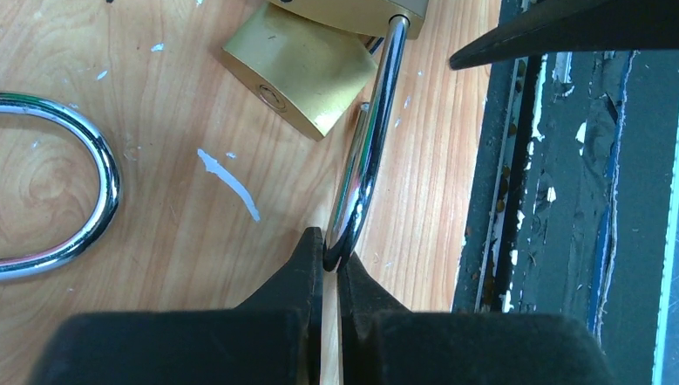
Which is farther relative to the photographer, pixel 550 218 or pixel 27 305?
pixel 550 218

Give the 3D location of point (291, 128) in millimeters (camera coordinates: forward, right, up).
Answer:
(150, -19, 25)

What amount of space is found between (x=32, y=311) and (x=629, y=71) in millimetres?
314

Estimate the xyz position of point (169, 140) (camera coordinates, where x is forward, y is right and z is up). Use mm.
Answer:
(134, -61, 19)

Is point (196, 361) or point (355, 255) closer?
point (196, 361)

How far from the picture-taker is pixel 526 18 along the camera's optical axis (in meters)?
0.107

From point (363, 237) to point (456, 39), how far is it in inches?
4.20

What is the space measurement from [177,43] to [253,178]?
5.6cm

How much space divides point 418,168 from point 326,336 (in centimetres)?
10.9

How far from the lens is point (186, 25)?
5.43 inches

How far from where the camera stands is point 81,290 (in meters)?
0.120

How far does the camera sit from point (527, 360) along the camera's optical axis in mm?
31

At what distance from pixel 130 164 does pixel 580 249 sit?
222 millimetres

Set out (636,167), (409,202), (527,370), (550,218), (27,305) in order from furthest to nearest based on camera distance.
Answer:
(636,167)
(550,218)
(409,202)
(27,305)
(527,370)

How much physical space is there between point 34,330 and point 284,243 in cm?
8.4

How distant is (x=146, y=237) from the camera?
0.129 meters

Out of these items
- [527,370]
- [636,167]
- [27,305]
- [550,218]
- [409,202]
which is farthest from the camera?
[636,167]

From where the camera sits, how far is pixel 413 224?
6.64 inches

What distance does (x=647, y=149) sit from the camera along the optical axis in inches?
9.05

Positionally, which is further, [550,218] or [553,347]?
[550,218]

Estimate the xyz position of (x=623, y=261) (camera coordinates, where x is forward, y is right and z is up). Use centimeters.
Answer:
(21.6, 16.5, -4.0)

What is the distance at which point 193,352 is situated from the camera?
32mm

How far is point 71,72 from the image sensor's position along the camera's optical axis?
12.4cm
